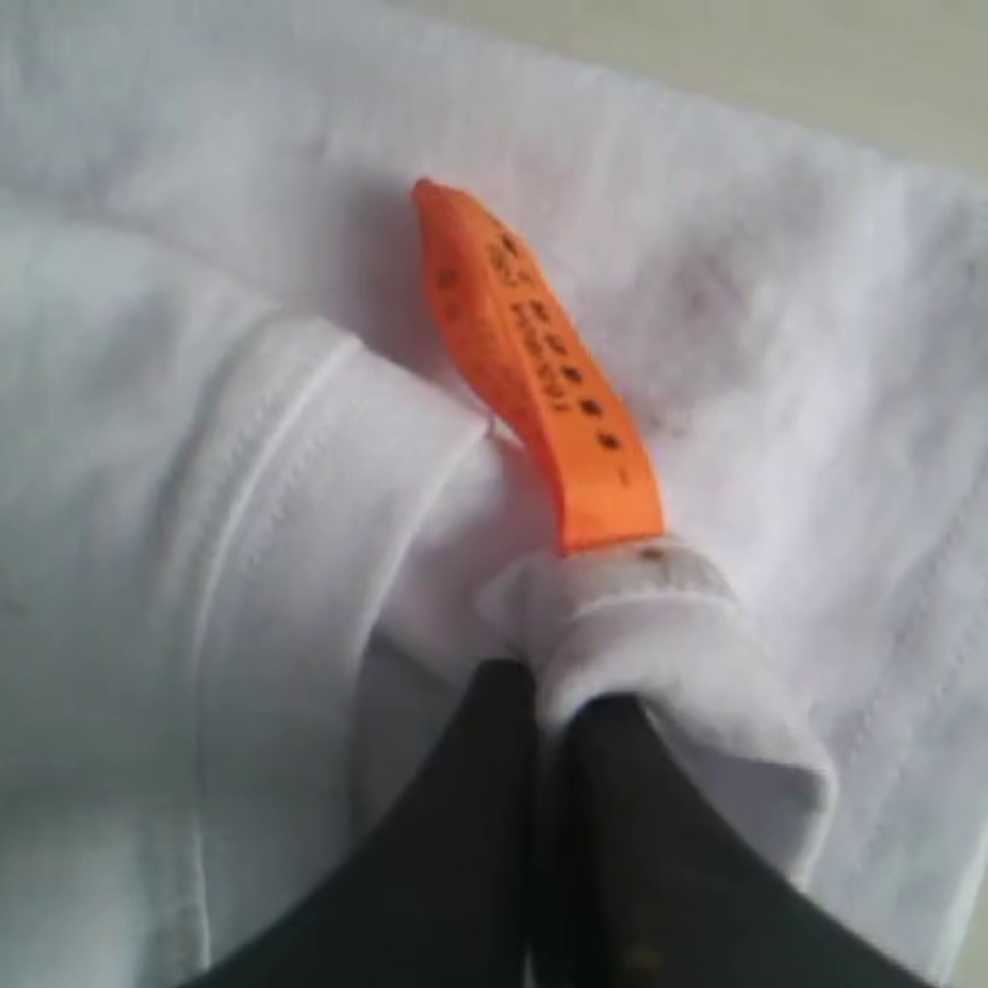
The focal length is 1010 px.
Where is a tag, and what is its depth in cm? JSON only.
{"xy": [513, 340], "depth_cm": 12.0}
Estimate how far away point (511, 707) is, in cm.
10.2
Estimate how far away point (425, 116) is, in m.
0.141
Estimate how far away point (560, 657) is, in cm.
10.2
